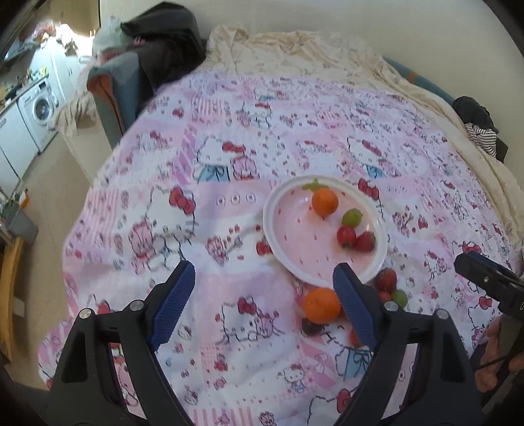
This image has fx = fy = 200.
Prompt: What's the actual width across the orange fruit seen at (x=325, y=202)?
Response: around 41 mm

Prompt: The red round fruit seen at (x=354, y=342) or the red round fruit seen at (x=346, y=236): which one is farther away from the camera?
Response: the red round fruit seen at (x=346, y=236)

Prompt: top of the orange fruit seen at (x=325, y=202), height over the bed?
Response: around 19 mm

